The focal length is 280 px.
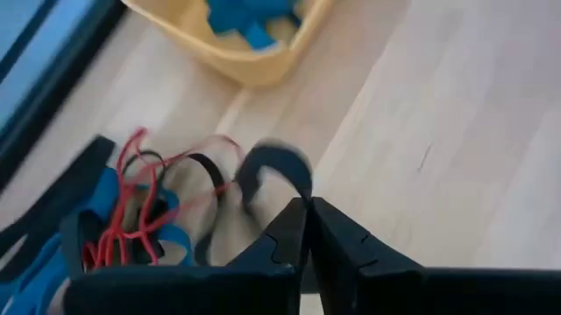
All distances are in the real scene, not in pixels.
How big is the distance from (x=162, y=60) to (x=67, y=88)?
9.3cm

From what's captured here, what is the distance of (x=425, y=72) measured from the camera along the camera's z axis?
0.805 feet

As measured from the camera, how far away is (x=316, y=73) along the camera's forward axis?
25.4 cm

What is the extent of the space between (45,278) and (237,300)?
10.90 inches

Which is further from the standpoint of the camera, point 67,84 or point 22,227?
point 67,84

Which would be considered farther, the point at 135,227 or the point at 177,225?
the point at 177,225

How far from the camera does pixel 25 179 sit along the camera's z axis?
0.260m

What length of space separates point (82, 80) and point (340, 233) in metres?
0.304

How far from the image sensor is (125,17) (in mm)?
281

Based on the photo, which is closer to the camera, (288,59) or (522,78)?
(288,59)

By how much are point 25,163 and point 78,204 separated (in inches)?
3.34

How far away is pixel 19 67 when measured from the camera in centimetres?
27.5

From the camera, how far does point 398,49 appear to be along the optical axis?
0.251m

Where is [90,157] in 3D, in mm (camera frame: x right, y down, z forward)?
(-167, -3, 244)

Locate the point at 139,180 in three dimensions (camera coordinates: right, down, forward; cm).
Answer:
(-12.1, 1.7, 23.9)

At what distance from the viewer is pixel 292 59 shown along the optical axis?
225mm

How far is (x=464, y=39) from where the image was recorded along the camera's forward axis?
0.811 ft
